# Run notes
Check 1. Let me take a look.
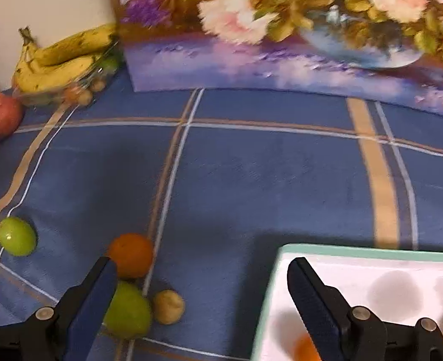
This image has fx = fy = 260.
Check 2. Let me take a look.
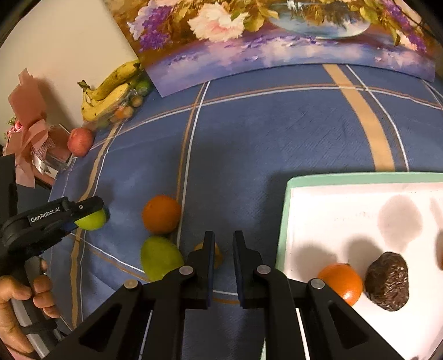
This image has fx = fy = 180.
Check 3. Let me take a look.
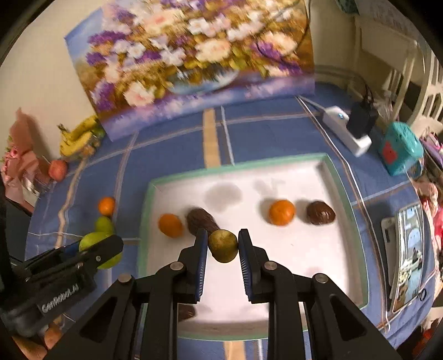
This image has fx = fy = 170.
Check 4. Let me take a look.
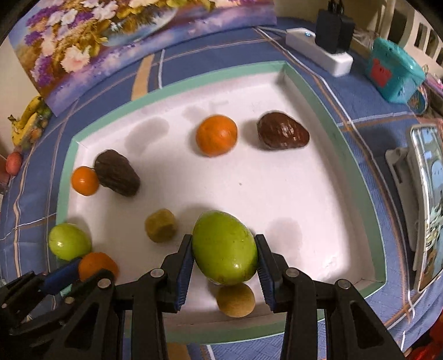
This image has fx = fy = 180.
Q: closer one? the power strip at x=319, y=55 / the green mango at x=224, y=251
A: The green mango.
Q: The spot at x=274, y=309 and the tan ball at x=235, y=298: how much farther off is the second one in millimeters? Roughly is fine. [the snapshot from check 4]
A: 35 millimetres.
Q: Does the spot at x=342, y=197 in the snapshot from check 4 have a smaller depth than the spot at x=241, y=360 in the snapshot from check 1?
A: Yes.
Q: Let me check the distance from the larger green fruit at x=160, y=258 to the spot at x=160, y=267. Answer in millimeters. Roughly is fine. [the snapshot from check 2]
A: 8 millimetres.
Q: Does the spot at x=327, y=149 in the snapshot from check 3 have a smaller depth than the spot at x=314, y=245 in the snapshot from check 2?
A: No.
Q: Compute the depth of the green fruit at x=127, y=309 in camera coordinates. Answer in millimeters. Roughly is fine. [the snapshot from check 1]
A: 159 millimetres.
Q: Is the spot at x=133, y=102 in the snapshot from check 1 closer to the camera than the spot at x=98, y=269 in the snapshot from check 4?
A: No.
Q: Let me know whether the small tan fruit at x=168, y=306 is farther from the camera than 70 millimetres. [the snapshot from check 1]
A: Yes.
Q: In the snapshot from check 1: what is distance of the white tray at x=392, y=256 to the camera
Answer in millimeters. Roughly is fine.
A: 166 millimetres.
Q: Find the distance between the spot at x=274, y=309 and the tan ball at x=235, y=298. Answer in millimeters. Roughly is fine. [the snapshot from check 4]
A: 42 millimetres.
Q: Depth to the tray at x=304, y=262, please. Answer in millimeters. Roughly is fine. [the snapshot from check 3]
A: 185 millimetres.
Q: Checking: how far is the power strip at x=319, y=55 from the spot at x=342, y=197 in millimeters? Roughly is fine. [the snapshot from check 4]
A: 211 millimetres.
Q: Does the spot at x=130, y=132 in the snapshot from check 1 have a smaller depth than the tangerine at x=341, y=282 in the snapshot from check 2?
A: No.
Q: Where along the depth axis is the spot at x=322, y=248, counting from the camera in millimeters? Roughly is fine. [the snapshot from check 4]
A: 114 millimetres.
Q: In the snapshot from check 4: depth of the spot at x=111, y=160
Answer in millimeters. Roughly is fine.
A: 144 millimetres.
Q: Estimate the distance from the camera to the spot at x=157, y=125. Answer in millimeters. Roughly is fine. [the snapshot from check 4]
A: 188 millimetres.
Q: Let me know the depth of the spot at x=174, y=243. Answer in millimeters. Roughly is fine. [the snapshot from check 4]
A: 135 millimetres.
